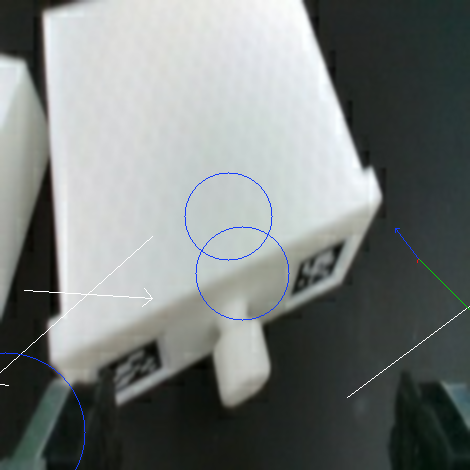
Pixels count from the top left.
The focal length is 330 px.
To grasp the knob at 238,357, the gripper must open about 2 centimetres.
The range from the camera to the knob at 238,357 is 12 centimetres.
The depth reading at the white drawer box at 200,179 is 12 centimetres.
